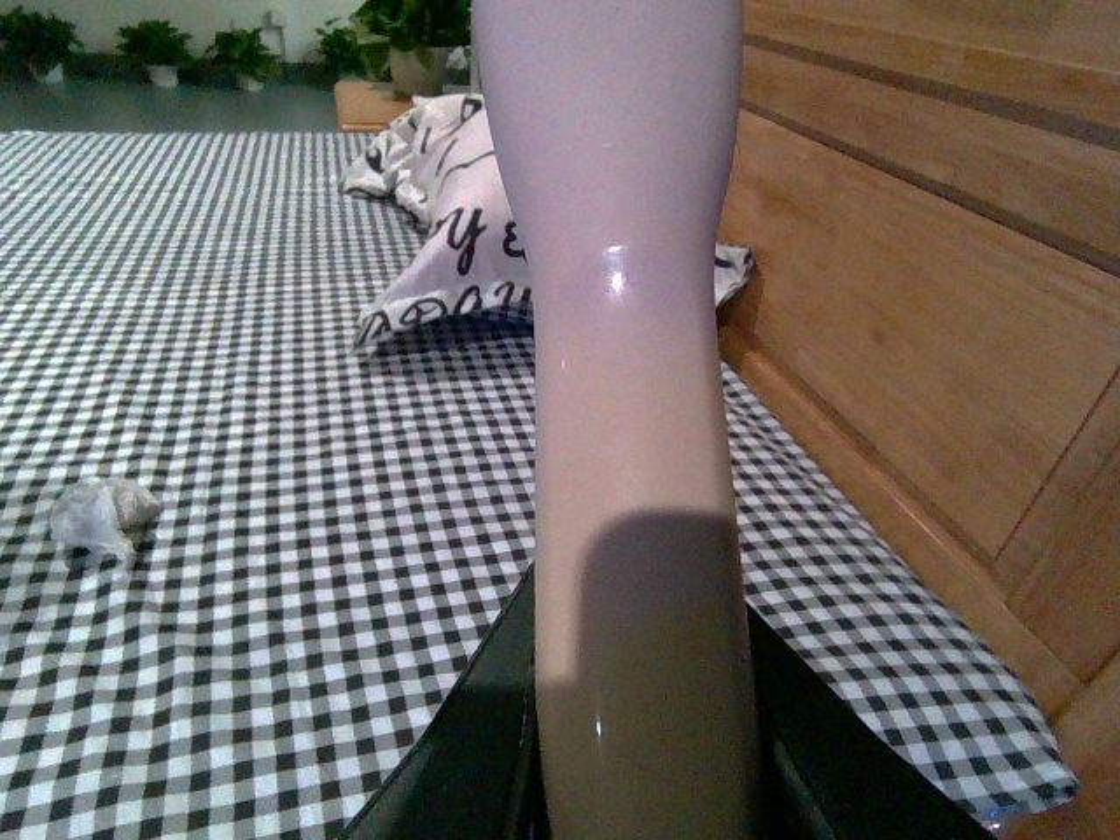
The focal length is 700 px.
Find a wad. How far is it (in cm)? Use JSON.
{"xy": [102, 518], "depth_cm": 45.7}
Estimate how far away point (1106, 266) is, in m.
0.392
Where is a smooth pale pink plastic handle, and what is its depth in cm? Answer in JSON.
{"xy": [622, 350], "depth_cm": 8.2}
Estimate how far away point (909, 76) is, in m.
0.511
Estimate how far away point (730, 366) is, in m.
0.793
